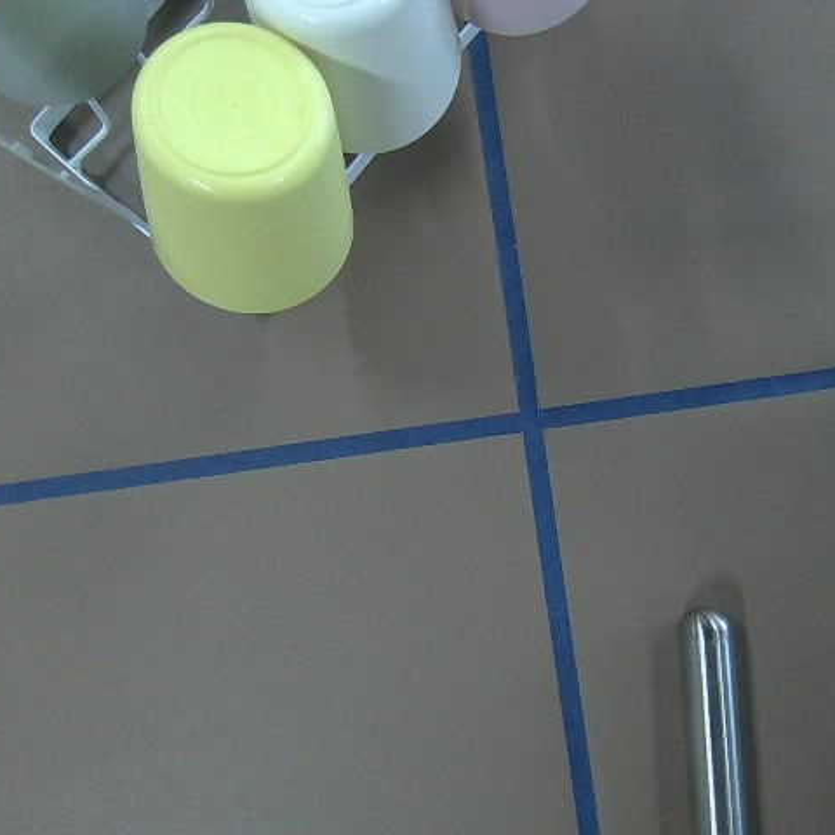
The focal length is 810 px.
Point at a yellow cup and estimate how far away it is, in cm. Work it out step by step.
Position in the image: (237, 134)
Edge pixels: (141, 185), (340, 150)
Apparent size = sqrt((340 - 141)^2 + (185 - 150)^2) = 202 px
Actual size: about 6.1 cm
Depth = focal length * actual size / apparent size = 810 * 6.1 / 202 = 24.5 cm
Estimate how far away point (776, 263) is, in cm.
38.5
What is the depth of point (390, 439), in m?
0.387
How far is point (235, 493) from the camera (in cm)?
38.7
